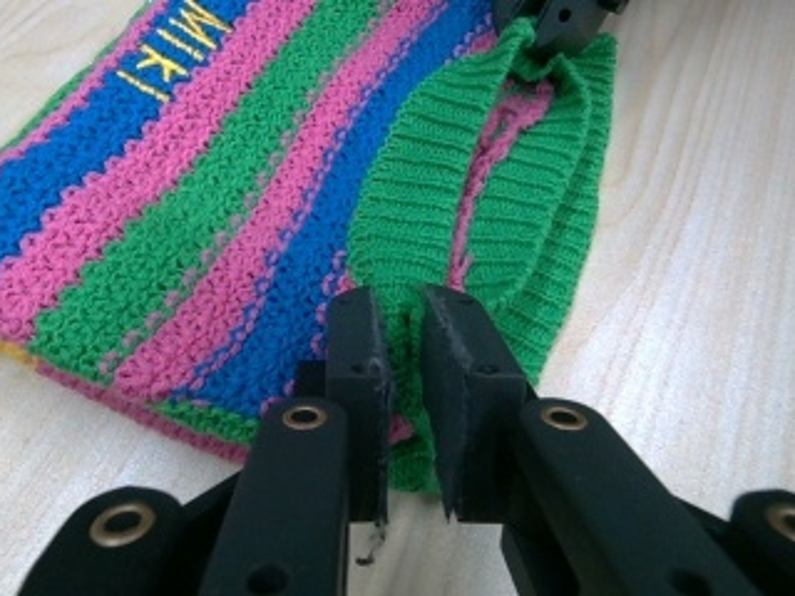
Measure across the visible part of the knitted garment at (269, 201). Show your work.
Actual size ≈ 11.9 cm
Edges: (29, 126), (569, 295)
Size in pixels = √((569 - 29)² + (295 - 126)²) = 566 px
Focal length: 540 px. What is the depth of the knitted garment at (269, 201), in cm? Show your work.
Depth = focal length × actual size / size in pixels = 540 × 11.9 / 566 = 11.4 cm
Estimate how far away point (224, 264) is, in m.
0.101
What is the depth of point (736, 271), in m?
0.136
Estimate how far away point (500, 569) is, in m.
0.108
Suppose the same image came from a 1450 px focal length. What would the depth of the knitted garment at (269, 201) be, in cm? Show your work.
Depth = focal length × actual size / size in pixels = 1450 × 11.9 / 566 = 30.5 cm
